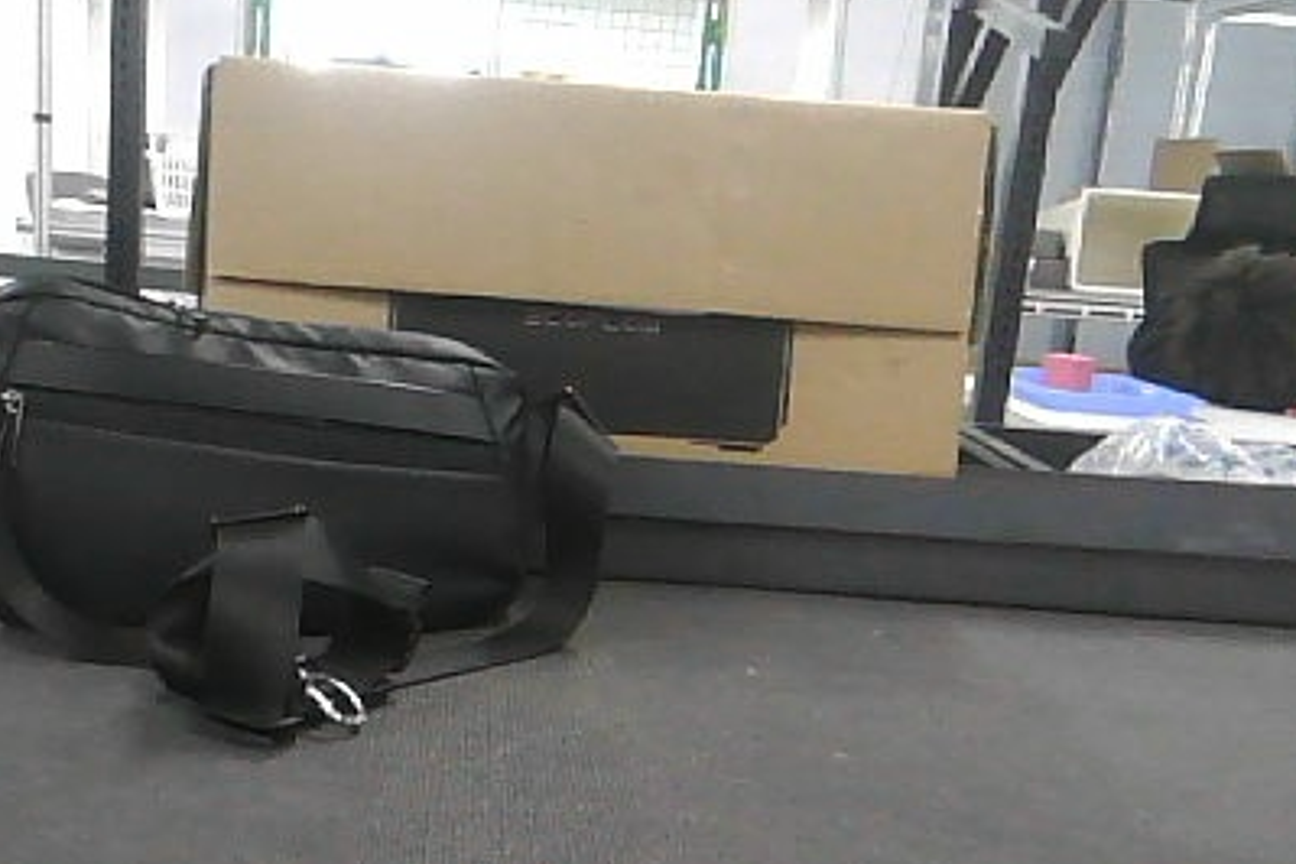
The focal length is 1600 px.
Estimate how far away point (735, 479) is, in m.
0.933
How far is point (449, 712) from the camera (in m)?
0.713
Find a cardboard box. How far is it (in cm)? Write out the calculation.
Position in the image: (644, 238)
Edge pixels: (194, 238), (972, 295)
Apparent size = √((972 − 194)² + (295 − 238)²) = 780 px
Real size ≈ 45.5 cm
Depth = focal length × real size / apparent size = 1600 × 45.5 / 780 = 93.3 cm
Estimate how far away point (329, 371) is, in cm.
80.6
